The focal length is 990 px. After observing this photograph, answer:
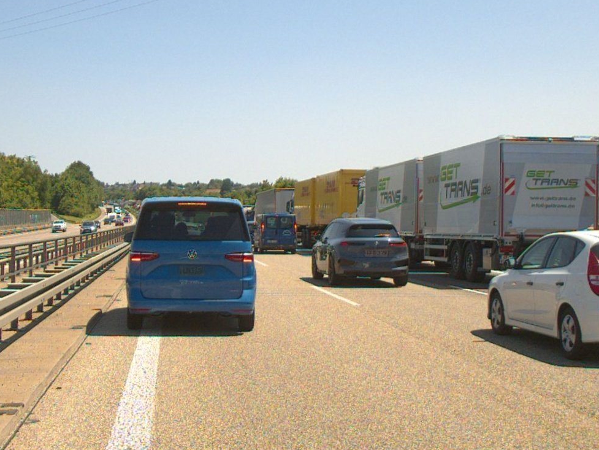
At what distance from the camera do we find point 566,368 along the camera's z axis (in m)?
11.3

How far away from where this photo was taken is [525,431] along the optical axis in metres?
7.71

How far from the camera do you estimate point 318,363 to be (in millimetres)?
11311

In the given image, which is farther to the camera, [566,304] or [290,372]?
[566,304]

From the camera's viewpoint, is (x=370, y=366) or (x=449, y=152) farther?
(x=449, y=152)

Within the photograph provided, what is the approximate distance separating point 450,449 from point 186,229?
24.4 feet

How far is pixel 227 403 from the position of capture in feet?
28.3

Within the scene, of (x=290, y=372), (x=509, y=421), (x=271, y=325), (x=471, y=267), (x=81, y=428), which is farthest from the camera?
(x=471, y=267)

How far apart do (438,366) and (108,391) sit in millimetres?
3845

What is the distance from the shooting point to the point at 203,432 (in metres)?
7.38

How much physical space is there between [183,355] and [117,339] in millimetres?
1891

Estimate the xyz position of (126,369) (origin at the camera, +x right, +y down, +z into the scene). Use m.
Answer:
(-1.83, 1.47, 10.39)

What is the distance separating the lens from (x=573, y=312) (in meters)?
12.3

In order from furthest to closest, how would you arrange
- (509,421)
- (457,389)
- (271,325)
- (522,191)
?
(522,191) > (271,325) > (457,389) > (509,421)

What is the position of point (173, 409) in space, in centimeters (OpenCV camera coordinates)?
(-106, 148, 828)

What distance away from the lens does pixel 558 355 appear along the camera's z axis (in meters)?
12.4

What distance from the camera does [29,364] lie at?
10.0 metres

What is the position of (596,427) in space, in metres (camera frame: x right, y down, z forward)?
(2.28, 1.49, 7.91)

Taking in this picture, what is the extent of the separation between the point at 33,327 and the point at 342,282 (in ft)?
42.4

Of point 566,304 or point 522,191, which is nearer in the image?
point 566,304

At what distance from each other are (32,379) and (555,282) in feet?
22.2

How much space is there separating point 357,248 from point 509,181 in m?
4.20

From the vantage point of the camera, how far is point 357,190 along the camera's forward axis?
1951 inches
